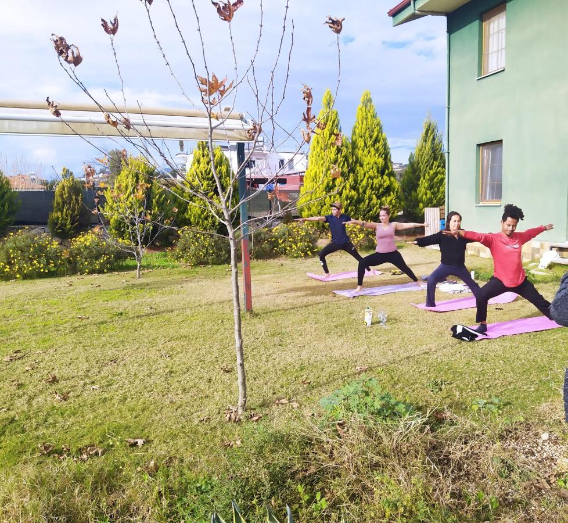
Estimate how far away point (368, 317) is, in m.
6.97
